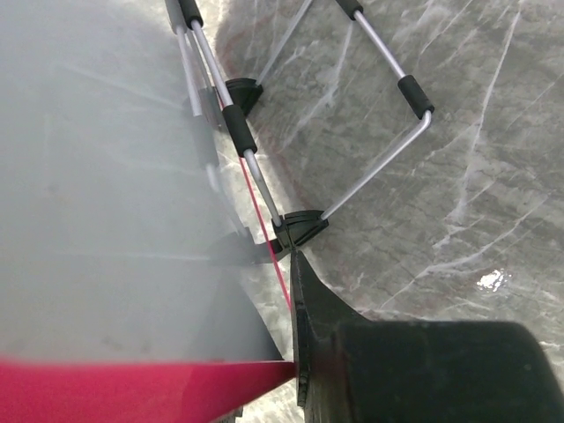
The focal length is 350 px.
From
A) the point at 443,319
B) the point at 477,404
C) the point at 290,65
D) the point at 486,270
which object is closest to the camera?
the point at 477,404

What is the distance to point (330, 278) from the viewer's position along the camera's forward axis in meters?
0.277

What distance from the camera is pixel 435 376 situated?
3.0cm

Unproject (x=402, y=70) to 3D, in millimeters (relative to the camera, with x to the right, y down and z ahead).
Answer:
(71, -87, 216)

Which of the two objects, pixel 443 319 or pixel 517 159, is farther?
pixel 443 319

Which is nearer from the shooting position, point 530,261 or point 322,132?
point 530,261

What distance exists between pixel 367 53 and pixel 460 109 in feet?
0.260

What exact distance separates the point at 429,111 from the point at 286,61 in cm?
14.7

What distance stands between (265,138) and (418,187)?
6.46 inches

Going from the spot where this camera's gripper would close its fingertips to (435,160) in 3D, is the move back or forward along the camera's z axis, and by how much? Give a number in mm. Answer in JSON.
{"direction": "forward", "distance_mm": 56}

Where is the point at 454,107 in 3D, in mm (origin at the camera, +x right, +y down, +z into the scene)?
(94, -58, 195)

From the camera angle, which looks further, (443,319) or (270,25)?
(270,25)

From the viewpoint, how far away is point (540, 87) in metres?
0.163

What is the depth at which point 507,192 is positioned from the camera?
178mm

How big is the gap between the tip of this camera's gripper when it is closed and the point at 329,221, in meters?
0.130

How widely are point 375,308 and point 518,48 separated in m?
0.177

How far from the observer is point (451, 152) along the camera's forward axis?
0.649 ft

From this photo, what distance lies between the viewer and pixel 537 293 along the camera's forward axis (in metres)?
0.171

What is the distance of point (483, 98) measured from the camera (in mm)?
183

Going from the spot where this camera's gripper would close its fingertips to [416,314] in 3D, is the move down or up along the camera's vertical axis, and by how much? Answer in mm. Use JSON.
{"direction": "down", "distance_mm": 49}

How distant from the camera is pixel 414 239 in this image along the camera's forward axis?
0.220 m

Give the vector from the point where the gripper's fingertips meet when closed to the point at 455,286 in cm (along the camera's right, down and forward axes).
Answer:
(10.3, 2.7, 5.3)

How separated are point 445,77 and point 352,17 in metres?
0.088

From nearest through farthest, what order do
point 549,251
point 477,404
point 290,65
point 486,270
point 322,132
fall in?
point 477,404 → point 549,251 → point 486,270 → point 322,132 → point 290,65

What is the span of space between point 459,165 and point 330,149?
0.101m

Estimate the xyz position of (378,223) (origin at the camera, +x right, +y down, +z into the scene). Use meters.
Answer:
(0.062, 0.009, 0.240)

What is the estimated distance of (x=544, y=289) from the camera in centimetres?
16.9
